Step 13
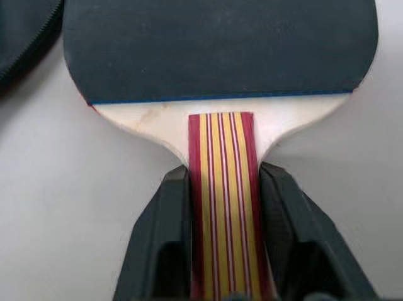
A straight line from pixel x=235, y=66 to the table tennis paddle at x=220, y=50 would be 0.4 inches long.
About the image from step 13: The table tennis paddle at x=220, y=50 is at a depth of 4.1 inches.
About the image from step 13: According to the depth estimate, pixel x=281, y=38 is 4.1 inches from the camera.
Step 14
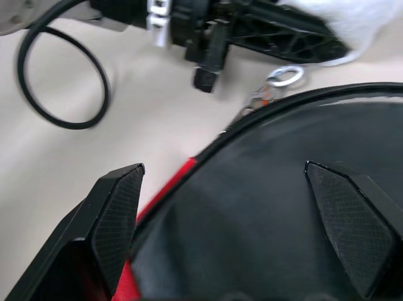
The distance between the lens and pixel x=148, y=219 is 4.2 inches.
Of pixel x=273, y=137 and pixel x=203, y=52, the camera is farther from pixel x=203, y=52.
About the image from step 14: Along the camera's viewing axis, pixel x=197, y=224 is 4.1 inches out.
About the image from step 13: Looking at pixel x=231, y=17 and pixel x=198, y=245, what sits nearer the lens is pixel x=198, y=245.
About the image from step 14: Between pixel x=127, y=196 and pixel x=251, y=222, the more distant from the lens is pixel x=251, y=222.
